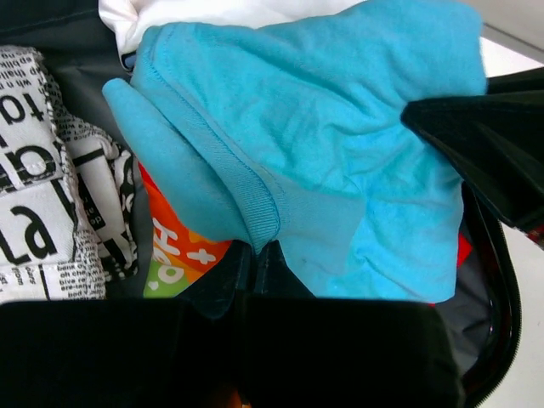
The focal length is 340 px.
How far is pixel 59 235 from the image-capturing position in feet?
0.605

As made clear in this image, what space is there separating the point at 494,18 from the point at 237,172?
0.487 meters

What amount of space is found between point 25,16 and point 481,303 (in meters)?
0.365

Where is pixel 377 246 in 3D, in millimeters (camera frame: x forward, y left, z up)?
(193, -61, -23)

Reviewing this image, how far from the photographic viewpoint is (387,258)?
0.638 ft

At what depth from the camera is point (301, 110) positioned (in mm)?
168

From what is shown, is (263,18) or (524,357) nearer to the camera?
(263,18)

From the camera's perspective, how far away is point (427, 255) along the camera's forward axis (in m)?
0.200

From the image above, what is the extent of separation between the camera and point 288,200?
15.3cm

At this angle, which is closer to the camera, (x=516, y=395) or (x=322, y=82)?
(x=322, y=82)

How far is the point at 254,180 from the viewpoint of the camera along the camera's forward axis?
0.461ft

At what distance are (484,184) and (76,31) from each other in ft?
0.844

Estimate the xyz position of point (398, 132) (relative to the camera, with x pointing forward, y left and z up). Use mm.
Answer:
(182, -69, 41)

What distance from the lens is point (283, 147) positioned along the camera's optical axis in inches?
6.56

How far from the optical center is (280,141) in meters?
0.167

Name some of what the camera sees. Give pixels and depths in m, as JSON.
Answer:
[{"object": "newspaper-print garment", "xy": [51, 195], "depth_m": 0.183}]

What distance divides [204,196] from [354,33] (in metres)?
0.106

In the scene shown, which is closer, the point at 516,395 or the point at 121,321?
the point at 121,321
